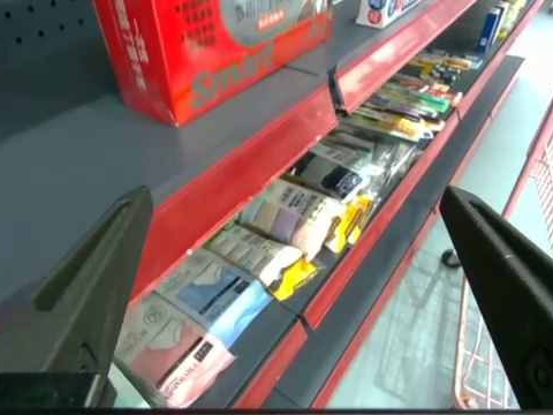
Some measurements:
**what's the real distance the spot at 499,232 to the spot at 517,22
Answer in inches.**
80.0in

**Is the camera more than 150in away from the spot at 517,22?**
no

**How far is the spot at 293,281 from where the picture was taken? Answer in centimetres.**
69.3cm

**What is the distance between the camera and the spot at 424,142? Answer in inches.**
40.5in

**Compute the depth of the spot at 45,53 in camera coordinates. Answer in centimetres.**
42.6cm

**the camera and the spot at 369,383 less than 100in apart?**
yes

